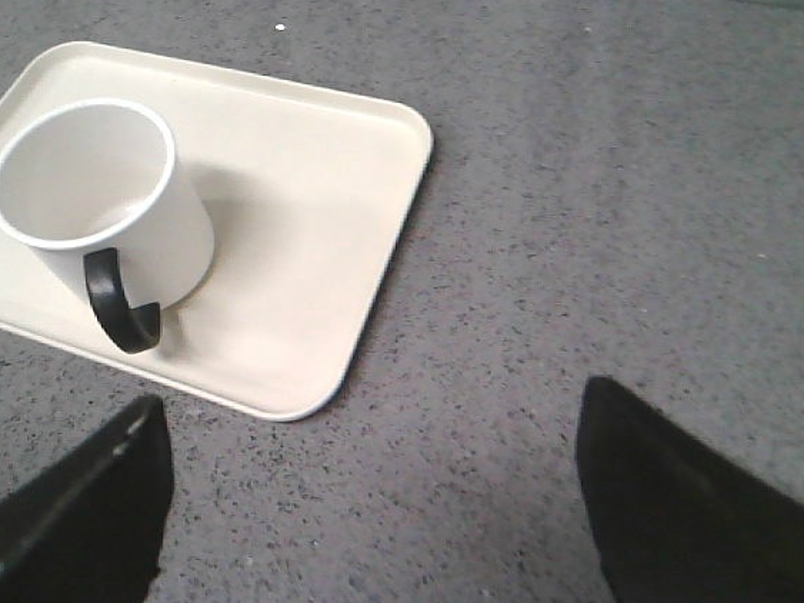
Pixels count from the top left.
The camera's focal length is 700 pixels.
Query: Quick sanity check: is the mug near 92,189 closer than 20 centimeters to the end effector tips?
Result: No
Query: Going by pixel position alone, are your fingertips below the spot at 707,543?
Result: No
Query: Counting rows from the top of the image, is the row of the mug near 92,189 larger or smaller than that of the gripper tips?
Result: Smaller
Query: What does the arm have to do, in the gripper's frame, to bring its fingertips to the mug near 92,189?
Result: 16.8 centimeters left, 4.3 centimeters down, 30.2 centimeters forward
